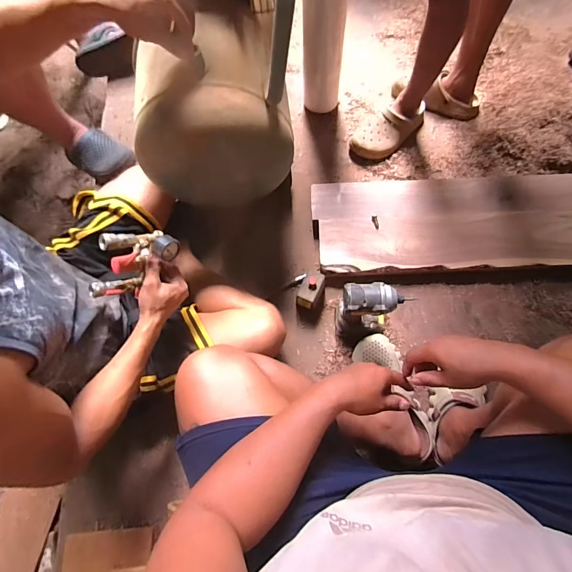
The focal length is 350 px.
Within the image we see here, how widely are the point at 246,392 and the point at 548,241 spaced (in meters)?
0.851

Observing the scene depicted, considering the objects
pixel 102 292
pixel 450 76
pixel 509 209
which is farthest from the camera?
pixel 450 76

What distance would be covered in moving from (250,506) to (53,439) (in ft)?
0.945

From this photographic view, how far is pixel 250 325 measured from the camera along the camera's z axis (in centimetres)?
72.7

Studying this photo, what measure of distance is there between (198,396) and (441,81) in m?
1.086

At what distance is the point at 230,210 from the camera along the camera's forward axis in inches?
36.51

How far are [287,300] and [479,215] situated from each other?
0.562 metres

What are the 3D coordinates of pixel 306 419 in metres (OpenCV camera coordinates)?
(0.029, 0.175, 0.466)

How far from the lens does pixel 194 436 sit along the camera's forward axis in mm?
540

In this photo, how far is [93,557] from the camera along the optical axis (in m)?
0.742

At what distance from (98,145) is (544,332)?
1299 mm

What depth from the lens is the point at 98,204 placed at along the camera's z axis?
0.793 m

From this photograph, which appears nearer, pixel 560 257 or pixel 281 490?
pixel 281 490

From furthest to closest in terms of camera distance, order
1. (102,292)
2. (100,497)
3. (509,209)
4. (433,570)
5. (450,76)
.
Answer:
(450,76) > (509,209) > (100,497) > (102,292) > (433,570)

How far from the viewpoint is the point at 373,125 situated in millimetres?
998

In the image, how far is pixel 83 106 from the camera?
1.338 metres

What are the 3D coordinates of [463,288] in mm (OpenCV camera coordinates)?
(473, 6, 901)

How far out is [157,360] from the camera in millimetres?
747

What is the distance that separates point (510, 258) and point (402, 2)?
1058 millimetres

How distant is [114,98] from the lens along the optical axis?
1137 millimetres

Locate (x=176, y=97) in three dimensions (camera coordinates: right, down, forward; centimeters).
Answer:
(-18.3, -31.7, 57.9)

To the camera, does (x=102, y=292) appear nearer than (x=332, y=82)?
Yes
